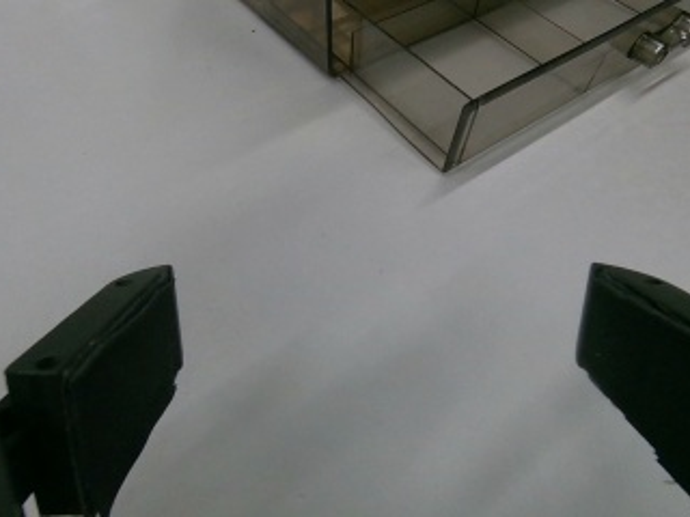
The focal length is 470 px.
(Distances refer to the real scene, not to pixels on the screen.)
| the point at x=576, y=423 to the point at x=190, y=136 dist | 0.161 m |
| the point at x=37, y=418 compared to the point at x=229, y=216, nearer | the point at x=37, y=418 |
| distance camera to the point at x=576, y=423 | 0.123 m |
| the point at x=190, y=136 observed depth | 0.180 m |
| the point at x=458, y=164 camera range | 0.174 m |
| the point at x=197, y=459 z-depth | 0.115 m |
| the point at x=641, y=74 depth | 0.208 m |
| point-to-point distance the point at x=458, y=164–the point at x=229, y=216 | 0.085 m |
